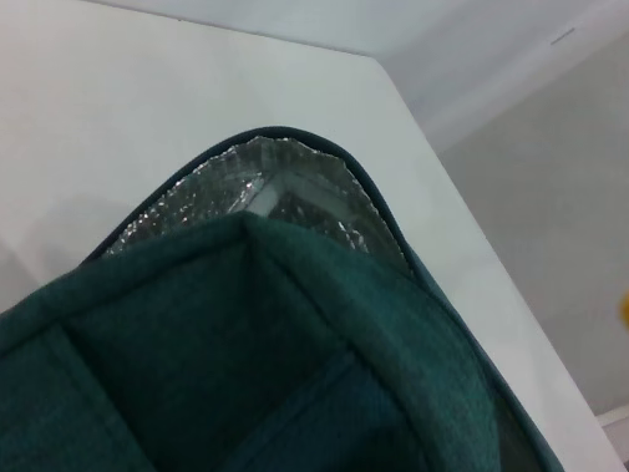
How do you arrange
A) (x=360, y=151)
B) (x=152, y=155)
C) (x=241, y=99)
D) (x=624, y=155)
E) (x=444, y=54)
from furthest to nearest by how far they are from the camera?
(x=624, y=155) → (x=444, y=54) → (x=360, y=151) → (x=241, y=99) → (x=152, y=155)

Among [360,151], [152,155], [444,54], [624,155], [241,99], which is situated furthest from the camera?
[624,155]

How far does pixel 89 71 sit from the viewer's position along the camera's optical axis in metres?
0.463

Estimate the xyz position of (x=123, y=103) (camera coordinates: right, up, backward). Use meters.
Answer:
(-0.121, 0.084, -0.475)

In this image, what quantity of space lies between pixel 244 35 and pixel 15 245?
0.350 m

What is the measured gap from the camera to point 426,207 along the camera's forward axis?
0.788 meters

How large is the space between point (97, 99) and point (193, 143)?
78 mm

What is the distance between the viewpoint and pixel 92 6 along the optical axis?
0.497 metres

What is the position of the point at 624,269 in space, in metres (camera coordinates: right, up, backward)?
(0.635, -0.069, -1.607)

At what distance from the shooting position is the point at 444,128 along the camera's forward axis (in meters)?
1.448

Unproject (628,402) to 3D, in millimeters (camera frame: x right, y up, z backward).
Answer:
(652, -348, -1638)

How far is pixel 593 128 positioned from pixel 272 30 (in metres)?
1.062

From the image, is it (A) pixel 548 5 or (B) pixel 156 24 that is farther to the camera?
(A) pixel 548 5

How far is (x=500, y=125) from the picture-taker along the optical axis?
1609 millimetres

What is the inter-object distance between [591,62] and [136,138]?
126.4cm

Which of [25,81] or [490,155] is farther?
[490,155]

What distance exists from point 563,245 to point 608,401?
0.350m

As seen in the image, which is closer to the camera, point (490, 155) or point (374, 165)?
point (374, 165)

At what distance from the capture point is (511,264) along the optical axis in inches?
66.52

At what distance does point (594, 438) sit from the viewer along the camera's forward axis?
0.806m

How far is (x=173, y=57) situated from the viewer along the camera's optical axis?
1.791ft

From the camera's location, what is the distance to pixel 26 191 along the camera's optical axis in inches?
14.85

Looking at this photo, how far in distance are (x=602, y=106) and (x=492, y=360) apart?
0.985m
